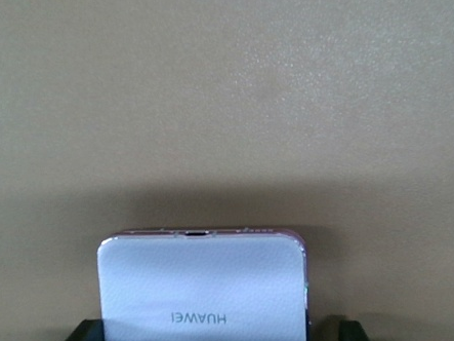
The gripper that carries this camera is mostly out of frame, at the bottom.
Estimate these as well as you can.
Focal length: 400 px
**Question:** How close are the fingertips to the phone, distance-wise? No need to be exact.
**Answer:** 4 centimetres

